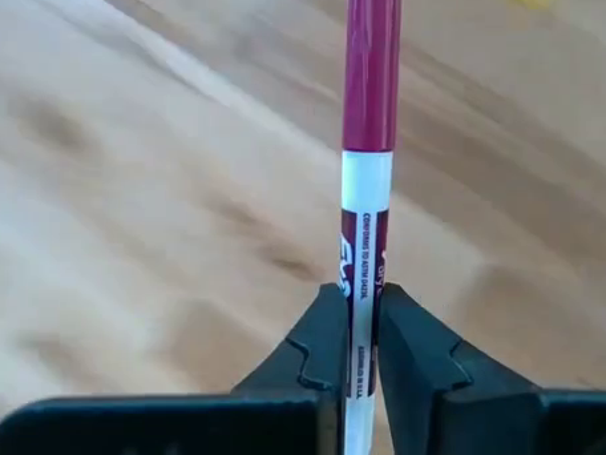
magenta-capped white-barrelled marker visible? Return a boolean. true
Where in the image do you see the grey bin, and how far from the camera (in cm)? I don't see any grey bin in this image.
